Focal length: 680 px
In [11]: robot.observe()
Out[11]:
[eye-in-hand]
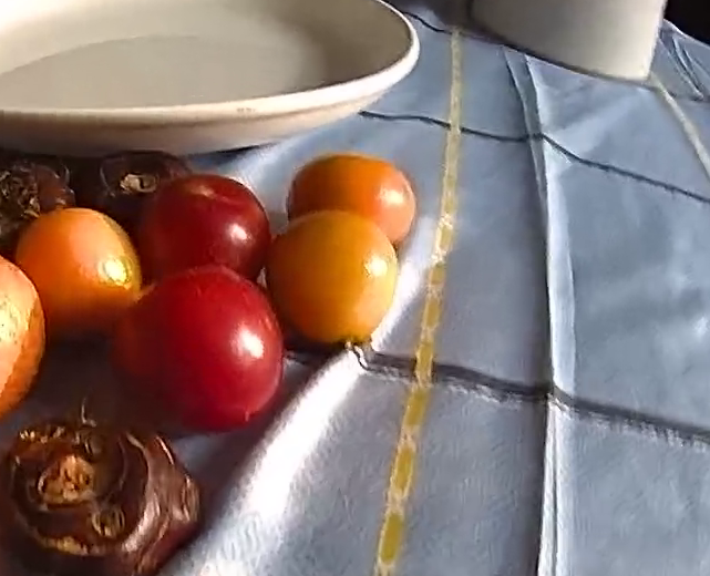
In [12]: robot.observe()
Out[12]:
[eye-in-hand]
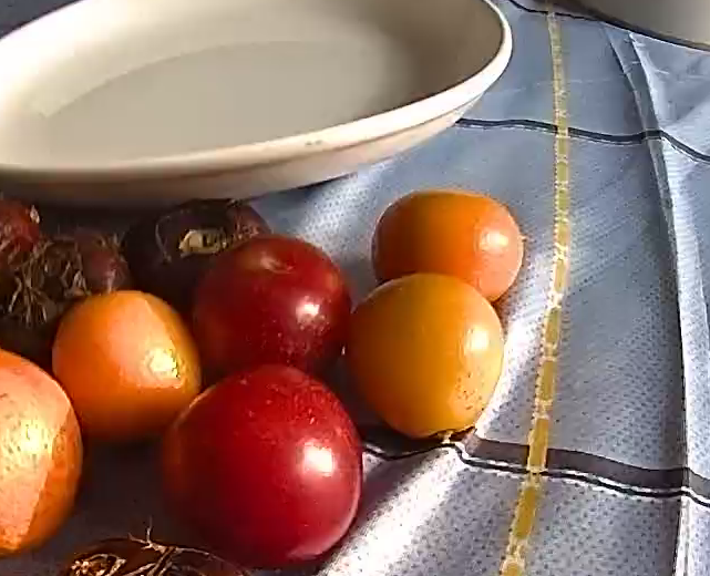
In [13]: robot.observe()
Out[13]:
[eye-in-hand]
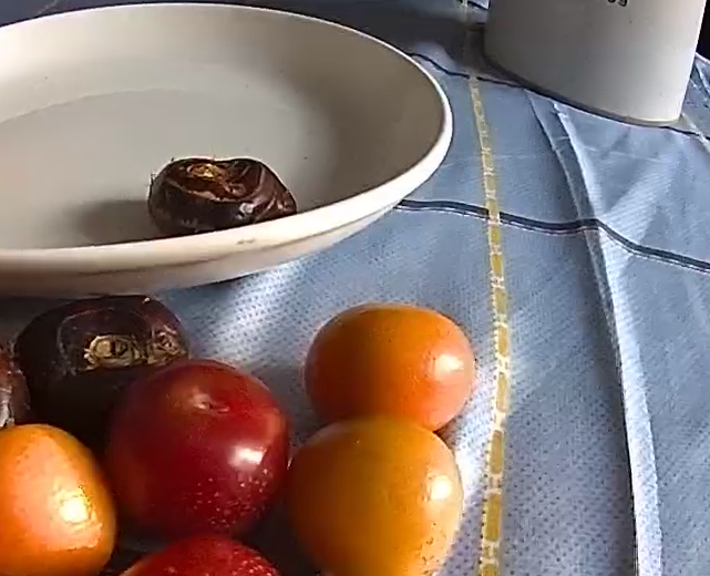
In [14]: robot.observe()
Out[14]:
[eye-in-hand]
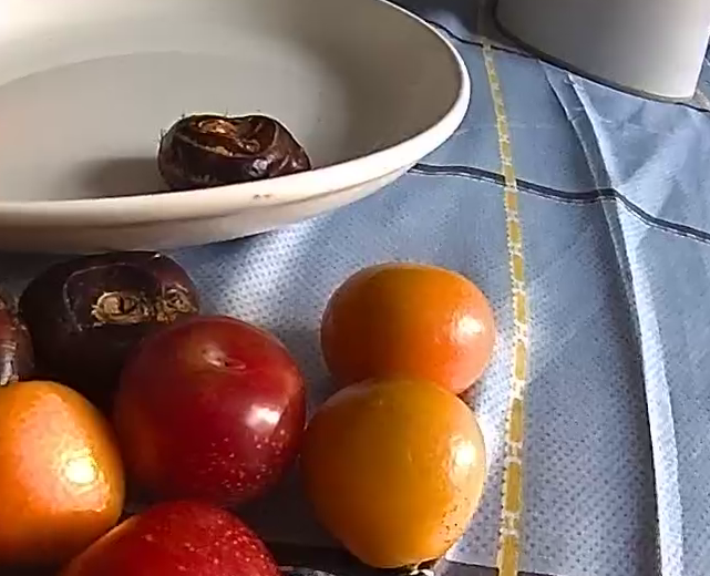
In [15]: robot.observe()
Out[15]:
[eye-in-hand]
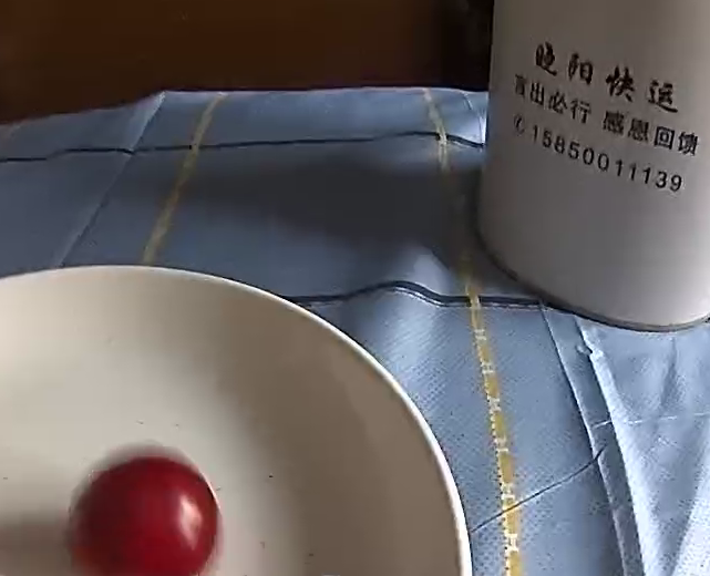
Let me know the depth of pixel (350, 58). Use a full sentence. Looking through the camera, pixel (350, 58) is about 1.02 metres away.
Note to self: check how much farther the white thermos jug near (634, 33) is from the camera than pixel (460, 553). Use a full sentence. Along the viewing axis, the white thermos jug near (634, 33) lies beyond pixel (460, 553) by 0.08 metres.
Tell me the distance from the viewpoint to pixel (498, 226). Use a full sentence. Pixel (498, 226) is at a depth of 0.33 metres.
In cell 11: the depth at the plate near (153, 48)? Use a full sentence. The camera depth at the plate near (153, 48) is 0.35 metres.
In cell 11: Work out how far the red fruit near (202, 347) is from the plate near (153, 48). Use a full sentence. Taking depth into account, the red fruit near (202, 347) and the plate near (153, 48) are 0.26 metres apart.
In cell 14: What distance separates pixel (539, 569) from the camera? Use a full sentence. Pixel (539, 569) has a depth from the camera of 0.14 metres.
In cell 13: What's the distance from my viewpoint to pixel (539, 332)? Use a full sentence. From where the picture was taken, pixel (539, 332) is about 0.21 metres away.
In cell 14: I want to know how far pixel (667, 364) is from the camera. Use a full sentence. The image puts pixel (667, 364) at a depth of 0.19 metres.
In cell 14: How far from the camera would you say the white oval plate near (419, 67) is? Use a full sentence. The distance from the camera to the white oval plate near (419, 67) comes out to 0.27 metres.
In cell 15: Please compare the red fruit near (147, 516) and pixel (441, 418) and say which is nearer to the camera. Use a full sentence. The nearer to the camera, of the red fruit near (147, 516) and pixel (441, 418), is the red fruit near (147, 516).
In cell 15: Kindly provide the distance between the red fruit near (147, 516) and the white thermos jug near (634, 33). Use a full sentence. The distance from the red fruit near (147, 516) to the white thermos jug near (634, 33) is 0.24 metres.
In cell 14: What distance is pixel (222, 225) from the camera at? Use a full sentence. Along the camera's viewing axis, pixel (222, 225) is 0.17 metres out.
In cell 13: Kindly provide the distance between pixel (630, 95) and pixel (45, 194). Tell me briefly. Straight-line distance, pixel (630, 95) to pixel (45, 194): 0.33 metres.
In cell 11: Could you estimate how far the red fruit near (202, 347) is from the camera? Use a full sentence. Along the camera's viewing axis, the red fruit near (202, 347) is 0.15 metres out.
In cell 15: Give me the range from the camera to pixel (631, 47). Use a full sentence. Pixel (631, 47) appears at a camera distance of 0.24 metres.
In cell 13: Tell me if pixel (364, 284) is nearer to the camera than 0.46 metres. Yes
